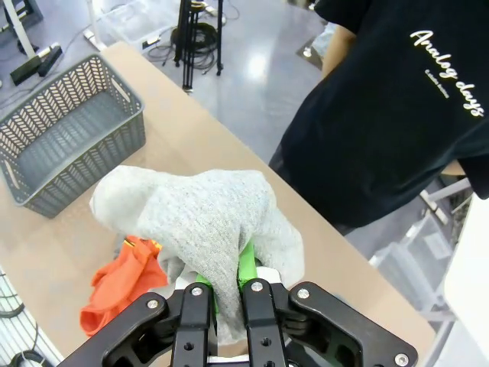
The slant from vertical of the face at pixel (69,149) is 89 deg.
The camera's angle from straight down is 24 deg.
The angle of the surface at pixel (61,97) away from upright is 1 deg.
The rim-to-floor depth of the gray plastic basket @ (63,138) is 12 centimeters.
